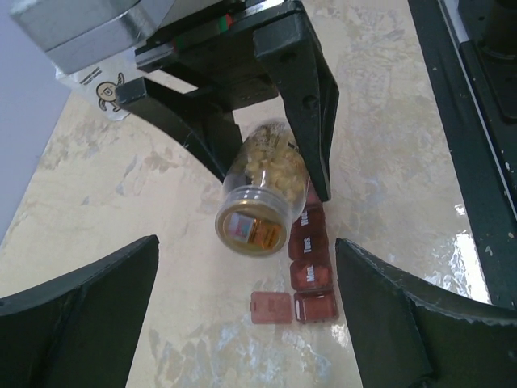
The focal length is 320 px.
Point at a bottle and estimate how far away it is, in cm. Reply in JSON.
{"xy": [266, 181], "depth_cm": 17.0}
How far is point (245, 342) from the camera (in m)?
0.311
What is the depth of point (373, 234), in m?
0.313
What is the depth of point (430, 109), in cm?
35.4
